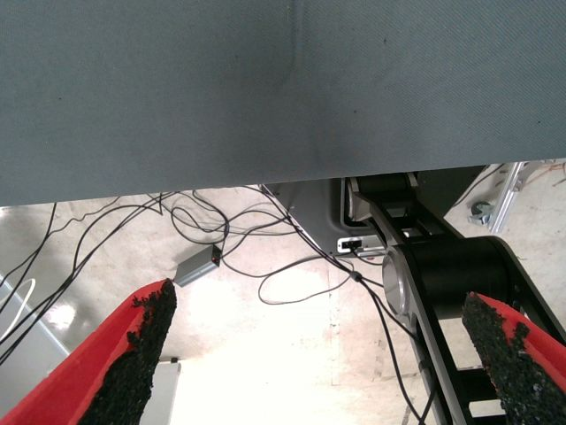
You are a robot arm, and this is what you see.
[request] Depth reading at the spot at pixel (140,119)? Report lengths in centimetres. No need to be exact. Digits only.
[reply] 19
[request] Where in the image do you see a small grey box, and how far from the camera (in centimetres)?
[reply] (197,265), 138 centimeters
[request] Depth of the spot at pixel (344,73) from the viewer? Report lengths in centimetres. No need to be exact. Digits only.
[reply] 18
